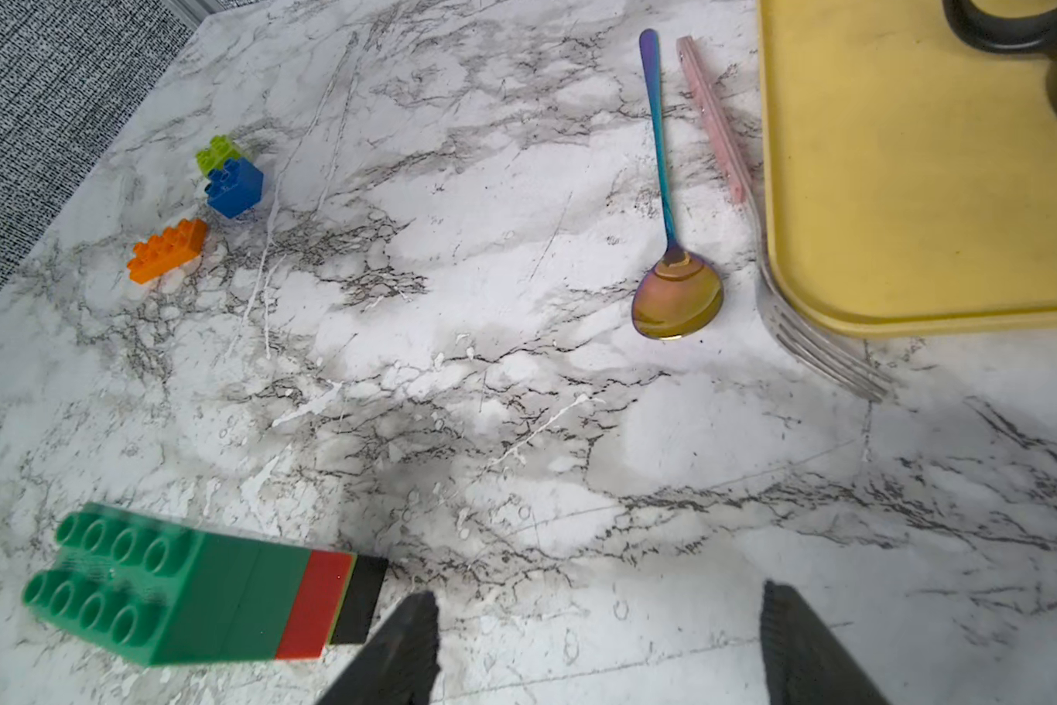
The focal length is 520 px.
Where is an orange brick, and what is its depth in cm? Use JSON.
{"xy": [172, 249], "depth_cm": 41.1}
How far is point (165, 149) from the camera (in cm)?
53.5
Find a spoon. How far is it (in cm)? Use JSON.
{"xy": [677, 300], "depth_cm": 21.6}
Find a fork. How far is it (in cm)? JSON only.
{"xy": [826, 352], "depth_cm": 19.9}
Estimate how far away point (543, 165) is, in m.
0.31
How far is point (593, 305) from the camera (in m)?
0.25
